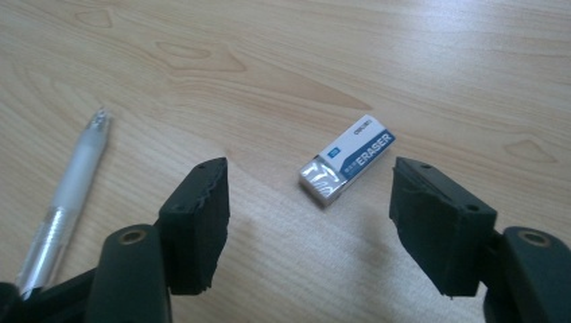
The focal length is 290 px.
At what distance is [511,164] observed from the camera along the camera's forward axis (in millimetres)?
132

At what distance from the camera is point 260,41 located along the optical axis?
0.174 metres

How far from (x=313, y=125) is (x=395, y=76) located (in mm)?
55

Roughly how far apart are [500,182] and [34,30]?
280 millimetres

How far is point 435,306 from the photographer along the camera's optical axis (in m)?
0.108

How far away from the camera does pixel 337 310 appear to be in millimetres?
109

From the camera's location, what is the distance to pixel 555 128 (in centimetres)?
13.9

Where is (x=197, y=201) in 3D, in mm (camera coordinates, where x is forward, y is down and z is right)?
(72, 10, -21)

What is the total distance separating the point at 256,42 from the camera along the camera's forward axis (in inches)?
6.84

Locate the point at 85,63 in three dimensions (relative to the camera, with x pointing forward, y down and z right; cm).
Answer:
(17.2, -5.8, -11.8)

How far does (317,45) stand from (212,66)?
62mm

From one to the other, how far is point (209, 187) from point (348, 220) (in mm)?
67

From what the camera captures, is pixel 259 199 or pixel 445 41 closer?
pixel 259 199

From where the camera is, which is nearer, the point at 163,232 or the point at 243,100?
the point at 163,232

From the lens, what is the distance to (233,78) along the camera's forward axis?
162 mm

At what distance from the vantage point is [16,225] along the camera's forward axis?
0.424 ft

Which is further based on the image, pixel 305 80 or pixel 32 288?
pixel 305 80
